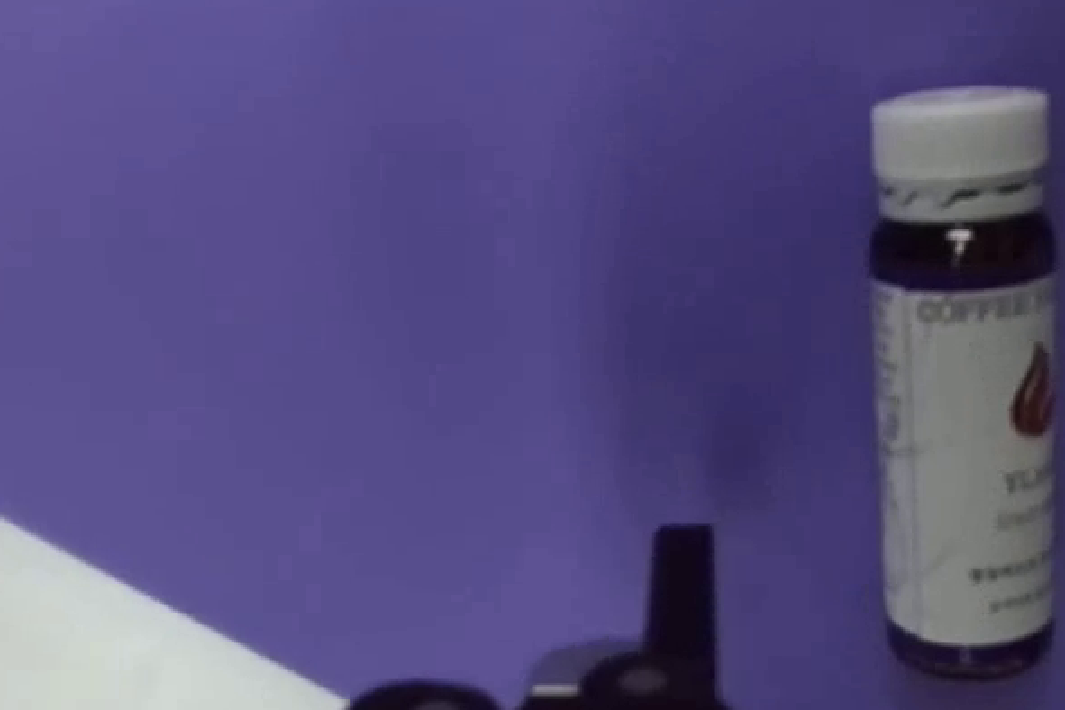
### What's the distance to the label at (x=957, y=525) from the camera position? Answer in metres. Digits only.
0.18

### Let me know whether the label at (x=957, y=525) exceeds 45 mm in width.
No

